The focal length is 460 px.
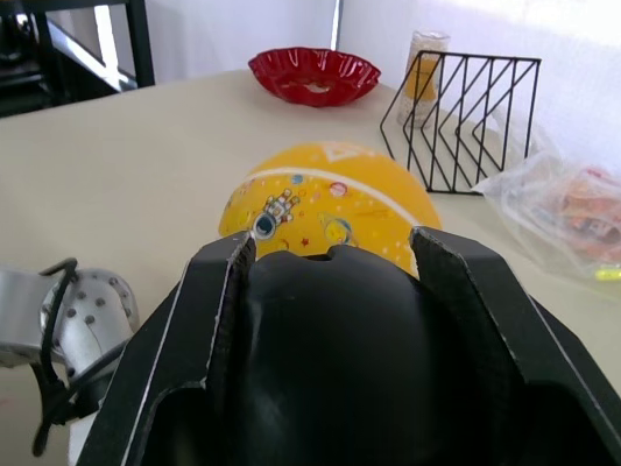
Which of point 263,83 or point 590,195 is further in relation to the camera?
point 263,83

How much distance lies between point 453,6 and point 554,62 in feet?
0.69

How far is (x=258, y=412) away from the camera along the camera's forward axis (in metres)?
0.06

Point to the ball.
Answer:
(318, 203)

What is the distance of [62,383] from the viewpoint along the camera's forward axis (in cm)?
28.6

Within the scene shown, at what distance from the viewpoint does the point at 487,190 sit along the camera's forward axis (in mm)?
561

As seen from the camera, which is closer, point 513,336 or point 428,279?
point 513,336

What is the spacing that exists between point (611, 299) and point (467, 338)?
466 mm

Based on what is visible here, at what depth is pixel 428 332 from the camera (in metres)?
0.07

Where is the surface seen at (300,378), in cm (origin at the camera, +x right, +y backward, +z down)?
(-0.2, -6.5, 2.0)

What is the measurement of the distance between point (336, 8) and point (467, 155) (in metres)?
0.55

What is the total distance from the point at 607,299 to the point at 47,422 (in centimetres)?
48.1

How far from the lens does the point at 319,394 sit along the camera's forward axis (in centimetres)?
6.4

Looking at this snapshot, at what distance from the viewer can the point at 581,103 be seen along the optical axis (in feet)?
2.27

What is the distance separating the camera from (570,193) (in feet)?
1.79

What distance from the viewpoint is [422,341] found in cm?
7.1

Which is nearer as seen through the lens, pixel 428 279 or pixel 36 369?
pixel 428 279

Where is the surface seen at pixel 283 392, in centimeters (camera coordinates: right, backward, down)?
(-0.4, -6.4, 2.2)
